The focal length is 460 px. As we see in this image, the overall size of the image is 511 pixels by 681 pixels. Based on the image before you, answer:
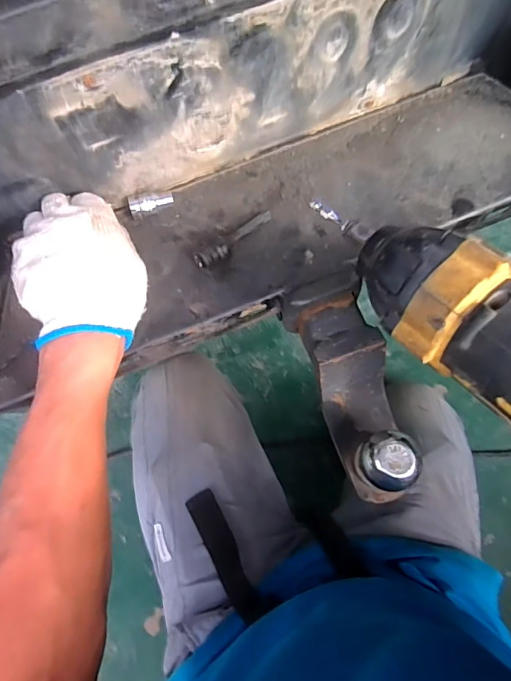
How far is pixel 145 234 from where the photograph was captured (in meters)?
0.418

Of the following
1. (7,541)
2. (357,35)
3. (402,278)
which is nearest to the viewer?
(402,278)

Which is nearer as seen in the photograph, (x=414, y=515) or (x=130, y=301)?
(x=130, y=301)

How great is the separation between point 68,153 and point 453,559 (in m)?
0.547

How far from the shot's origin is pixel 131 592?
0.812m

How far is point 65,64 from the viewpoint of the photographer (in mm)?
289

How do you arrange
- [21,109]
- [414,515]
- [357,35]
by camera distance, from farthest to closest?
[414,515]
[357,35]
[21,109]

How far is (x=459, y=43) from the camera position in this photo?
41.0cm

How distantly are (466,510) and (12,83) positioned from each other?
654 mm

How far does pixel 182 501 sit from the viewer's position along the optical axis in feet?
1.711

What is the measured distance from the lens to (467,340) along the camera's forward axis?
0.200 meters

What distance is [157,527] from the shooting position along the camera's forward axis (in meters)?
0.527

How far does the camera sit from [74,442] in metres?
0.296

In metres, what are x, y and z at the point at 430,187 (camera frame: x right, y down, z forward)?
(0.157, -0.138, 0.418)

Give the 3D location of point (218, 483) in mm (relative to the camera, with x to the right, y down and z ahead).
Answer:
(-42, 164, 530)

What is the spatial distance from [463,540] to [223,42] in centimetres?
58.4

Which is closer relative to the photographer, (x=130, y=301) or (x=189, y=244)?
(x=130, y=301)

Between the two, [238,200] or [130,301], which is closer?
[130,301]

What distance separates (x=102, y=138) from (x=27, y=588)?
1.005 ft

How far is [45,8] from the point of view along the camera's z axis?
303mm

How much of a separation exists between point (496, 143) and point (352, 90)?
0.470 feet

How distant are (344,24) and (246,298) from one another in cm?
21.8

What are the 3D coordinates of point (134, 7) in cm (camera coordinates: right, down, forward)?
(-7.7, -21.2, 29.6)
